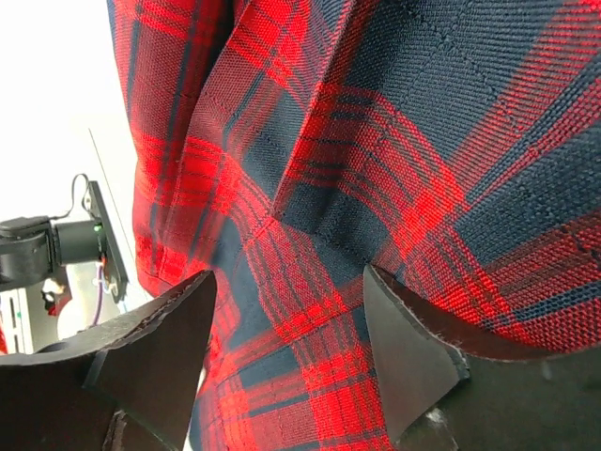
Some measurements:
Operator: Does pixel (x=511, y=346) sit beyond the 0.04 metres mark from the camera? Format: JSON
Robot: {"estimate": true}
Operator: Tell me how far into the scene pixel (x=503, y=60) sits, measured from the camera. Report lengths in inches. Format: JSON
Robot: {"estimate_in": 3.7}
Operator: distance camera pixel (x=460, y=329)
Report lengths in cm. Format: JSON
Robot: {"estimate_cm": 8.4}
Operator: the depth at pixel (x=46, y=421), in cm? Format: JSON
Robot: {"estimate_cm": 5.5}
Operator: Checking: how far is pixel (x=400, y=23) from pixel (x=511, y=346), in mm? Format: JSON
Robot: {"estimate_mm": 93}
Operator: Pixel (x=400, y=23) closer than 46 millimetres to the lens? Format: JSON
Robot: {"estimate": false}
